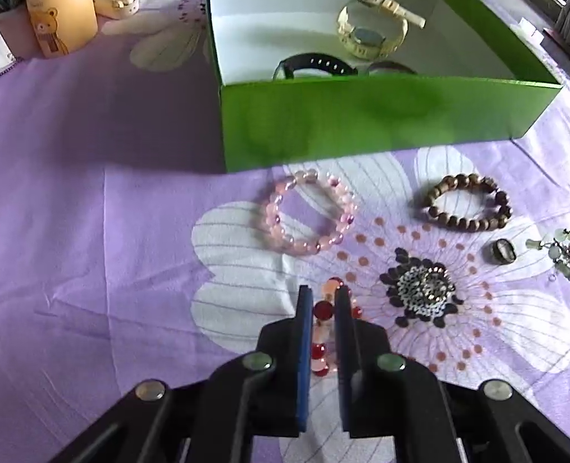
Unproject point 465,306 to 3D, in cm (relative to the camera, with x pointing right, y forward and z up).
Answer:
(11.1, 19.0, -4.9)

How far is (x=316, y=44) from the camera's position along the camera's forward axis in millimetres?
287

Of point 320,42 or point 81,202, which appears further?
point 320,42

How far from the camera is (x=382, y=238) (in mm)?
206

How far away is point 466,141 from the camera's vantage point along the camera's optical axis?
249 mm

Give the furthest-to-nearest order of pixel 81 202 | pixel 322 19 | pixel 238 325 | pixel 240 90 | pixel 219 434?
pixel 322 19, pixel 81 202, pixel 238 325, pixel 240 90, pixel 219 434

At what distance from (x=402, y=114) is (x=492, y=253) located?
0.379 feet

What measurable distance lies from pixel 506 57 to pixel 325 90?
0.228 m

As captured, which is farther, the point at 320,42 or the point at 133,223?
the point at 320,42

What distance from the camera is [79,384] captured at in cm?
15.0

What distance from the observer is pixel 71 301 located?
16.9 cm

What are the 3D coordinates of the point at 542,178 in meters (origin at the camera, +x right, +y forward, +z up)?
(0.232, 0.247, 0.045)

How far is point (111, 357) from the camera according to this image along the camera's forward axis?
6.29 inches

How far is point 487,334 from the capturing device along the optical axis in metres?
0.183

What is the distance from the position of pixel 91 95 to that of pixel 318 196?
0.676 ft

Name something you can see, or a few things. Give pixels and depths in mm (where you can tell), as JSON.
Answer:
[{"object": "ring", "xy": [502, 250]}, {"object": "cream-coloured wristwatch", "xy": [369, 34], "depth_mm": 278}, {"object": "dark band", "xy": [316, 64]}]

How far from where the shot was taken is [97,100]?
9.32 inches

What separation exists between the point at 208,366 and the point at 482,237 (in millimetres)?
195
